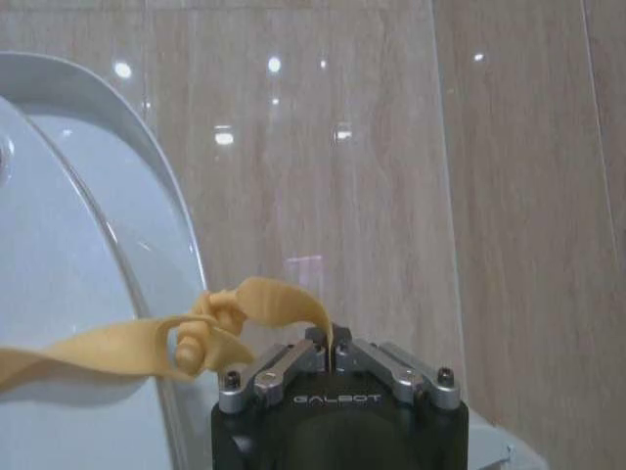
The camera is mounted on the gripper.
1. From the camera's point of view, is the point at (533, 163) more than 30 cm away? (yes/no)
Yes
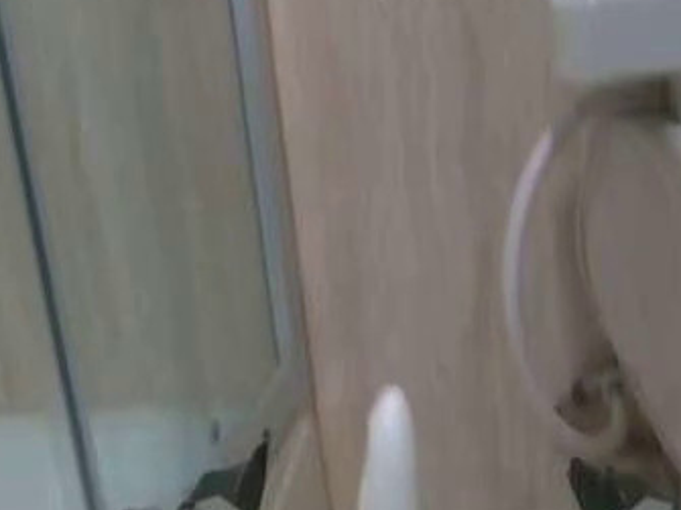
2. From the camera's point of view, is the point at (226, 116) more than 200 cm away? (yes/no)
No
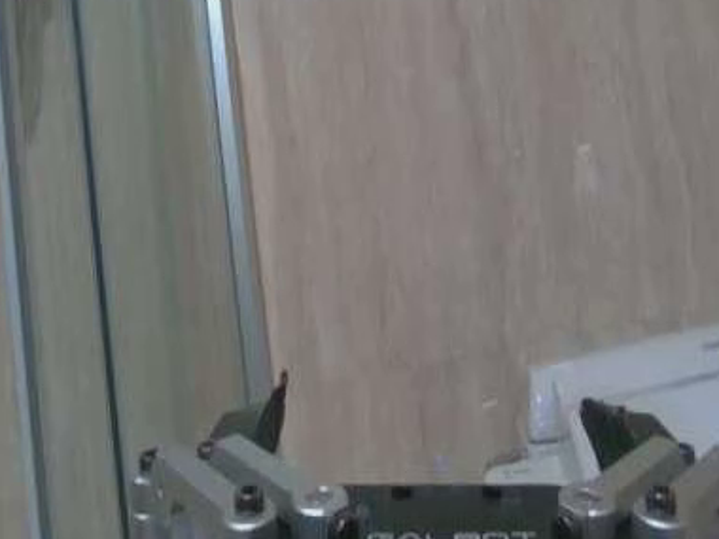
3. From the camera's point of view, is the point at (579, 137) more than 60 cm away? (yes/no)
Yes
